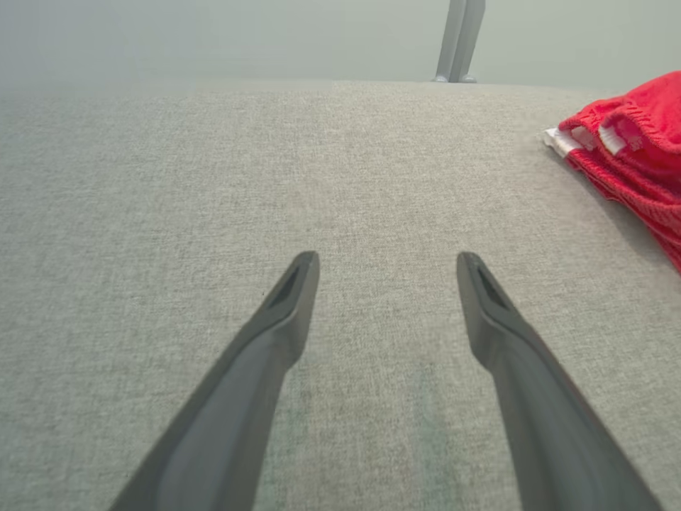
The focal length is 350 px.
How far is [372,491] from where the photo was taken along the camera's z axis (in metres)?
0.114

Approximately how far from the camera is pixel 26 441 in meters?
0.123

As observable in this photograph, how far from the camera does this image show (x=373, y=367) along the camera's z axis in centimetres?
13.7

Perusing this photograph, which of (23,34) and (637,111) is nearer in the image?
(637,111)

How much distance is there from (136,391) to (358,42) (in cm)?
55.2

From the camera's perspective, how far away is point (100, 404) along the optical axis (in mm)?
130

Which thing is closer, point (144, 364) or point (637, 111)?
point (144, 364)

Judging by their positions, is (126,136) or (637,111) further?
(126,136)

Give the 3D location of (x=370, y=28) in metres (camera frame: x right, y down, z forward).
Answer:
(0.046, -0.345, 0.506)

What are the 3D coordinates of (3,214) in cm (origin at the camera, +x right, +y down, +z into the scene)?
(-17.4, -2.1, 18.7)

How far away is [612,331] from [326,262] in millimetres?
136

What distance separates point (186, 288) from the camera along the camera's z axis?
0.520ft

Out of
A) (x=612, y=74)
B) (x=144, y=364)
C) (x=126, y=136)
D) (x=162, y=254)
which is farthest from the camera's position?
(x=612, y=74)

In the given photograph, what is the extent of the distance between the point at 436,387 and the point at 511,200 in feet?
0.404

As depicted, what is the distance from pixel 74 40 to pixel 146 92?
345mm

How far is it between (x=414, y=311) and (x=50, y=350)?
0.146 metres

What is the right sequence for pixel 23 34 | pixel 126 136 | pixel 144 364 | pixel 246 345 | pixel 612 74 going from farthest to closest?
pixel 612 74 > pixel 23 34 > pixel 126 136 > pixel 144 364 > pixel 246 345

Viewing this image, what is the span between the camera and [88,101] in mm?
257

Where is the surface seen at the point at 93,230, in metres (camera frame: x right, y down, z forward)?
(-0.121, -0.012, 0.180)

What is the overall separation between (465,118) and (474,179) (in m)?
0.078

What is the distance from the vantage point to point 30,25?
1.487 feet

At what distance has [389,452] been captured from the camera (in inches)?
4.73

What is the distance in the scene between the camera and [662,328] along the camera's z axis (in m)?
0.145
